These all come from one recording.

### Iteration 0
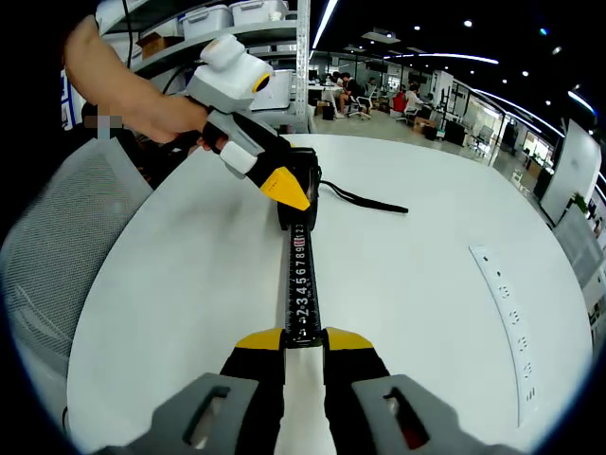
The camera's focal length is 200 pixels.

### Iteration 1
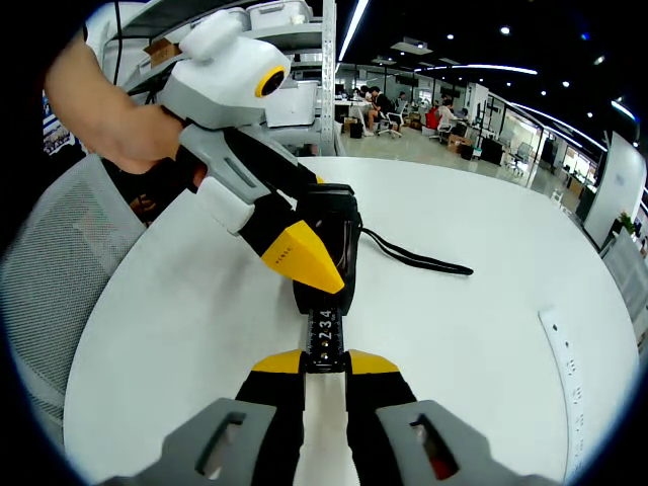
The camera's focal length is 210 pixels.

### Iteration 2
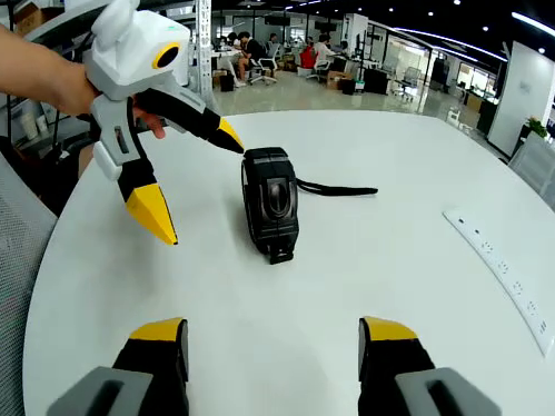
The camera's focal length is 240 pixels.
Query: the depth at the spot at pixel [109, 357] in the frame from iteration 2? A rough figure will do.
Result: The image puts the spot at pixel [109, 357] in the frame from iteration 2 at a depth of 130 millimetres.
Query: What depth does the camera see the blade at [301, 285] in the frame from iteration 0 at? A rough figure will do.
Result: From where the picture was taken, the blade at [301, 285] in the frame from iteration 0 is about 142 millimetres away.
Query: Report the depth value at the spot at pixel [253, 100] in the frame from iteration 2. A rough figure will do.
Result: The distance between the lens and the spot at pixel [253, 100] in the frame from iteration 2 is 3174 millimetres.
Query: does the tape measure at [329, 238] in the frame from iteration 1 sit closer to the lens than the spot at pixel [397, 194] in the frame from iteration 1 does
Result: yes
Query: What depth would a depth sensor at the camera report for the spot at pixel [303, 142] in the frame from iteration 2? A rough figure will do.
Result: Measured from the camera, the spot at pixel [303, 142] in the frame from iteration 2 is 432 millimetres away.
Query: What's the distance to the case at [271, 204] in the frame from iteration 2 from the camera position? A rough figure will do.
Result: Looking through the camera, the case at [271, 204] in the frame from iteration 2 is about 202 millimetres away.
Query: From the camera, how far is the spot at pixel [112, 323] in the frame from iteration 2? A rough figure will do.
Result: Looking through the camera, the spot at pixel [112, 323] in the frame from iteration 2 is about 156 millimetres away.
